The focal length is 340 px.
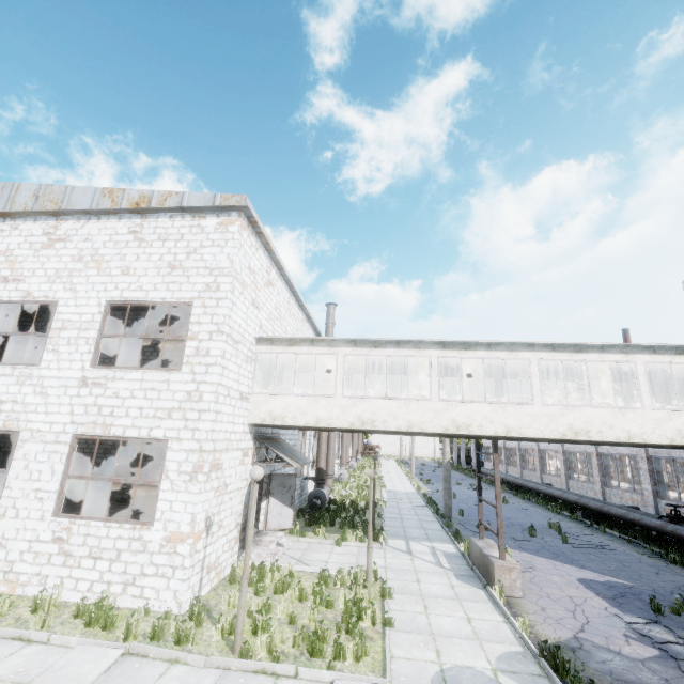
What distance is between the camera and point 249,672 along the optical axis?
623 cm

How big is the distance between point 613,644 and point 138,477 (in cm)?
2006

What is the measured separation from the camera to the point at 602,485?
73.9 feet

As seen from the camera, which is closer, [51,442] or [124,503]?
[51,442]

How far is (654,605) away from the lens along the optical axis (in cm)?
933

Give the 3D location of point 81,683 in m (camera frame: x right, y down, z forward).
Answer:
(-4.35, 5.71, 5.72)

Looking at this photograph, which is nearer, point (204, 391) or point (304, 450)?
point (204, 391)

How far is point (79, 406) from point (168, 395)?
2.65 metres

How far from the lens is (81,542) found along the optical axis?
8711 millimetres

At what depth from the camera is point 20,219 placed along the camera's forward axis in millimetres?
11844

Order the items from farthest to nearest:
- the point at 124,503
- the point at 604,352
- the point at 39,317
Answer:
the point at 39,317
the point at 124,503
the point at 604,352

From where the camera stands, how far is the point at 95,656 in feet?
20.7

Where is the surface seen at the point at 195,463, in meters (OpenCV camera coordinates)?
(-3.85, 3.18, 8.95)

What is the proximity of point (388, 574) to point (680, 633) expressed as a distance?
23.8 feet

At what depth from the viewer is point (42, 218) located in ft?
38.6

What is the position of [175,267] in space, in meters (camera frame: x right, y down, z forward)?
(-5.17, -2.31, 10.65)

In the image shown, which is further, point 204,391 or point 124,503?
point 124,503

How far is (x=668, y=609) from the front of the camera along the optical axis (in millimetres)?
9508

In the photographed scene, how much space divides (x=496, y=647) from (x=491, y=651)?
0.84ft

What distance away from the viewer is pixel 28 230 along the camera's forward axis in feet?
38.3

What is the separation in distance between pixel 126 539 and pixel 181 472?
2004mm

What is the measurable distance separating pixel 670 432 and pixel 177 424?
14.4 m

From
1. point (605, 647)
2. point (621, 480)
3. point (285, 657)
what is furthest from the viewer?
point (621, 480)
